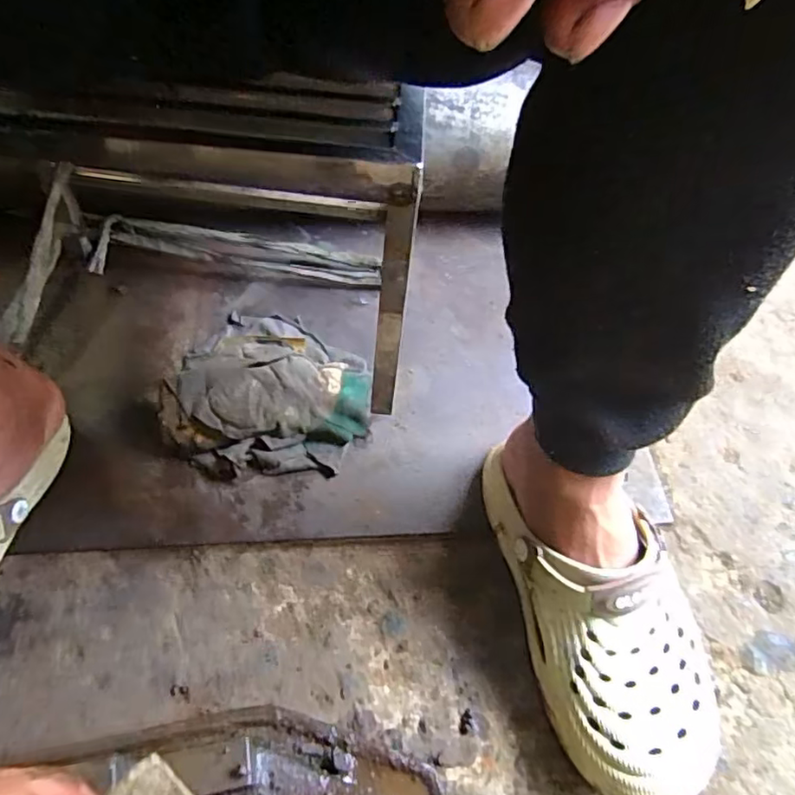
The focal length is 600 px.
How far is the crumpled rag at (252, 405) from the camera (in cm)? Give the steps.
Opposite edges: (157, 394), (369, 394)
True span ~ 18.7 cm
Span in the image = 369 - 157 = 212 px
Depth = focal length * true span / span in the image = 600 * 18.7 / 212 = 52.9 cm
